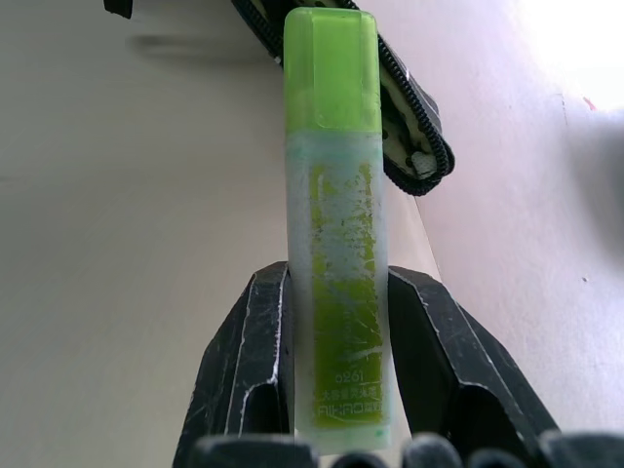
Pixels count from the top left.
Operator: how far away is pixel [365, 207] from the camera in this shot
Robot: 8.8 centimetres
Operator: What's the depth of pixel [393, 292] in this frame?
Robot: 8.6 centimetres
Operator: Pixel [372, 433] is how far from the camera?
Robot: 8.8 centimetres
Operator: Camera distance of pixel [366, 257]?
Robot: 8.7 centimetres
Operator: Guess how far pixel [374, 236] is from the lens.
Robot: 8.8 centimetres
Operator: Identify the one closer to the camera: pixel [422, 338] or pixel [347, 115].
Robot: Pixel [422, 338]
